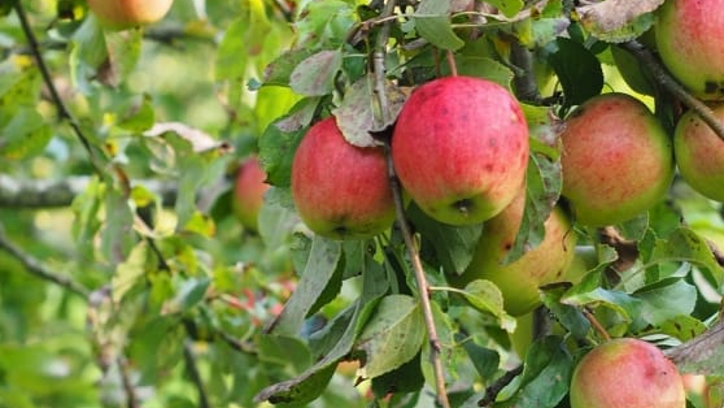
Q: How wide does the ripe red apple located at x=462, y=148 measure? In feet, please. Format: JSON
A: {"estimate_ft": 0.2}
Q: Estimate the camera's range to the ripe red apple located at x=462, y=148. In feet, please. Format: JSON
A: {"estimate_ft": 4.1}
